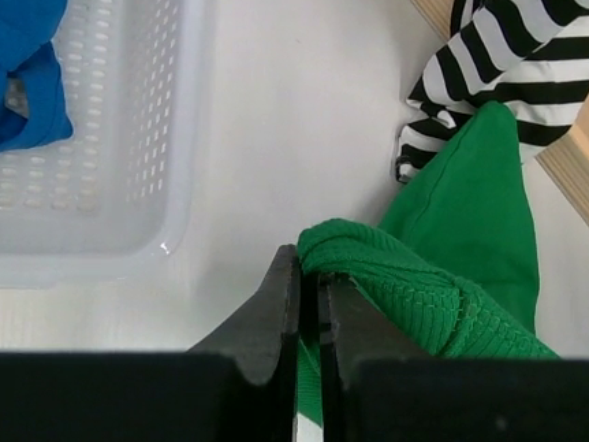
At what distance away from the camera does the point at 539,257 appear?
0.500 meters

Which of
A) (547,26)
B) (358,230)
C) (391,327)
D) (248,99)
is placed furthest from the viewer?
(248,99)

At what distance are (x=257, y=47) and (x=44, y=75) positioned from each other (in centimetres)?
16.3

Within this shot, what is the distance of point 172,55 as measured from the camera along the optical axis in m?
0.304

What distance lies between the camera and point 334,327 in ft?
0.299

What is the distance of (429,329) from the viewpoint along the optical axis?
11.9 cm

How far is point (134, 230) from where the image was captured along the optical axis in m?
0.300

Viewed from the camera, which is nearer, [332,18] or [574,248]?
[332,18]

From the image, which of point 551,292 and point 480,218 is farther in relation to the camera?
point 551,292

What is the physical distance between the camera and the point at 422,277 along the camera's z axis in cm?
12.1

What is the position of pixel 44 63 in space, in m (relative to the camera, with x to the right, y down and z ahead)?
(-0.156, -0.098, 0.334)

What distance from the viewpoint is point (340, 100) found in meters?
0.445

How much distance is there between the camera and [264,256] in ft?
1.325

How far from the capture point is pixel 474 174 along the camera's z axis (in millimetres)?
434

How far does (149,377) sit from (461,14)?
1.586 feet

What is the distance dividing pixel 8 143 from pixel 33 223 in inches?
2.20

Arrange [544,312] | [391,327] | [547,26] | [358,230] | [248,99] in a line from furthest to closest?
[544,312]
[248,99]
[547,26]
[358,230]
[391,327]

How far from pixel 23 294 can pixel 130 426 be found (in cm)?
35.3

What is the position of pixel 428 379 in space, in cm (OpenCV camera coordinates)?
(0.9, 1.0, 3.4)

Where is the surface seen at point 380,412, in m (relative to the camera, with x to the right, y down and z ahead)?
(0.006, 0.012, 0.035)

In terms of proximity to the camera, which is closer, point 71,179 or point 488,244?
point 71,179

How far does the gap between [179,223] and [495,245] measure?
0.278m

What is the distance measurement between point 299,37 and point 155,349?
0.880ft
